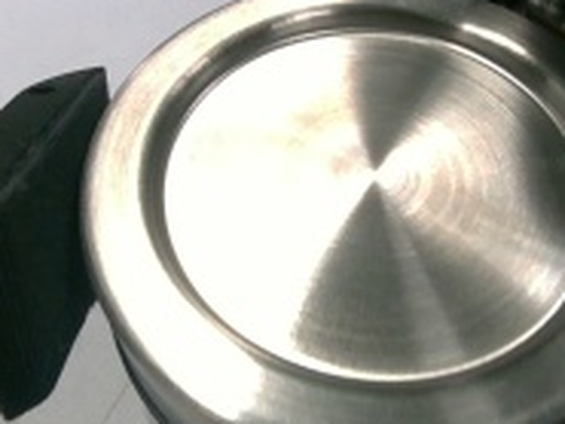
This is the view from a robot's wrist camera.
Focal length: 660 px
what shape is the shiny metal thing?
round, like a disc
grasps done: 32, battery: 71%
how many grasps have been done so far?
32 grasps
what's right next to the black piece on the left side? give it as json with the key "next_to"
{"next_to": "a shiny silver metal object"}
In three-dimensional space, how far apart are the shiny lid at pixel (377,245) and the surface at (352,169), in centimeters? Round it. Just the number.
1
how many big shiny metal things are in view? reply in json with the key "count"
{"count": 1}
